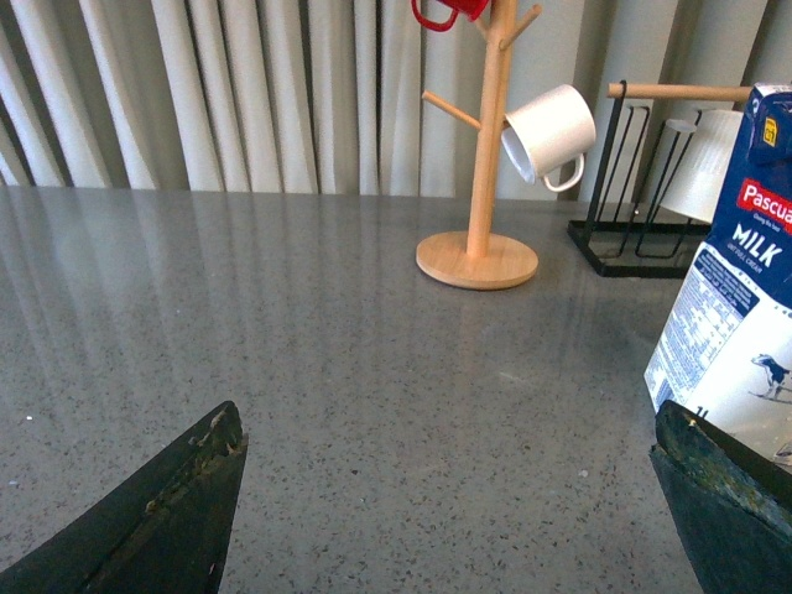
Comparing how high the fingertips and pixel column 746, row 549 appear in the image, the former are higher.
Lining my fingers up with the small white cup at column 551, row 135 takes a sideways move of 0.128 m right.
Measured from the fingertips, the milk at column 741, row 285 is 0.236 m away.
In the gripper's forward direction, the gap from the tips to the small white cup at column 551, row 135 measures 0.369 m.
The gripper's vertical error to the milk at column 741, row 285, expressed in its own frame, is 0.051 m down.
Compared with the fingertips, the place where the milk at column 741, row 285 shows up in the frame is higher.
